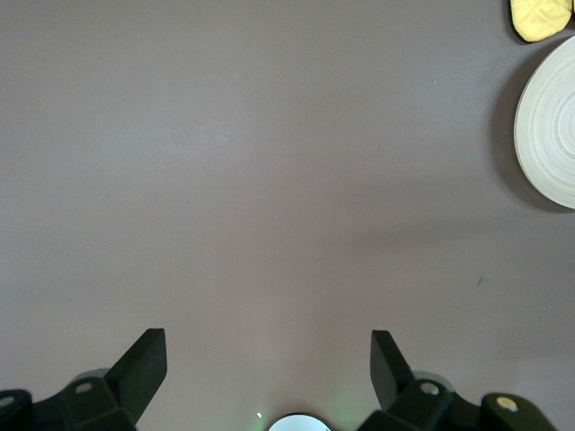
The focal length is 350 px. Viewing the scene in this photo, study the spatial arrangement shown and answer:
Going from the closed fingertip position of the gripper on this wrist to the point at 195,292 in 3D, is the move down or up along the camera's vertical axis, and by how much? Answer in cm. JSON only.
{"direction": "down", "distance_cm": 7.9}

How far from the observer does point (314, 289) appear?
0.670m

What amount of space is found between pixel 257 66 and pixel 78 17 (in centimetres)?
31.6

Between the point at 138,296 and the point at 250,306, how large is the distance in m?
0.220

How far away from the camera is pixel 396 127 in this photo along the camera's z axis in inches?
24.03

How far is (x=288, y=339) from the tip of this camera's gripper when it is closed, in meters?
0.555

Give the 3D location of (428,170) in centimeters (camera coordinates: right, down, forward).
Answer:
(24.7, -8.8, 62.3)

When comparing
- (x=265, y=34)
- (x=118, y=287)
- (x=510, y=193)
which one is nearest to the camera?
(x=265, y=34)

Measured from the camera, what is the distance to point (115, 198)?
64.6cm

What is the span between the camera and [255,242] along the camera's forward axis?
655 millimetres

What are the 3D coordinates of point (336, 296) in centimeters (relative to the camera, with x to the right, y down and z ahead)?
(8.9, 14.9, 67.1)

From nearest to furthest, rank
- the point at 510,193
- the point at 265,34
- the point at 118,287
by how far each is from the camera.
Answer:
the point at 265,34, the point at 510,193, the point at 118,287

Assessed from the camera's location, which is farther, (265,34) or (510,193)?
(510,193)

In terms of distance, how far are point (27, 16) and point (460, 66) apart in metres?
0.744

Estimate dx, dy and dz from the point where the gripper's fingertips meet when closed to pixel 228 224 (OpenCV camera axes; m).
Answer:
(-0.104, -0.054, 0.485)

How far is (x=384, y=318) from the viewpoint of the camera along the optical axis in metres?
0.677

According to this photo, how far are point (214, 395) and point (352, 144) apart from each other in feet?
1.886

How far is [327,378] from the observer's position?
2.310 feet

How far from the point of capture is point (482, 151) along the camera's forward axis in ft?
2.020

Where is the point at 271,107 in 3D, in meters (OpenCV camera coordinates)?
(-0.032, -0.196, 0.608)

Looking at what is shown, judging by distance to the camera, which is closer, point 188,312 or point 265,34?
point 265,34

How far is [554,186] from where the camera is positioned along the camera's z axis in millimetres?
603

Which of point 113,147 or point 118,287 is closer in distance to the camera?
point 113,147

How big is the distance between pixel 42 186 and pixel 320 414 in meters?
0.707

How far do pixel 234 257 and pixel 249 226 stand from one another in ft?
0.217

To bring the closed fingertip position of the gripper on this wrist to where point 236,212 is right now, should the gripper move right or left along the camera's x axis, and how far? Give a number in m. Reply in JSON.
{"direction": "left", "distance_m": 0.089}

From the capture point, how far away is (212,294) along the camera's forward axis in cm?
67.6
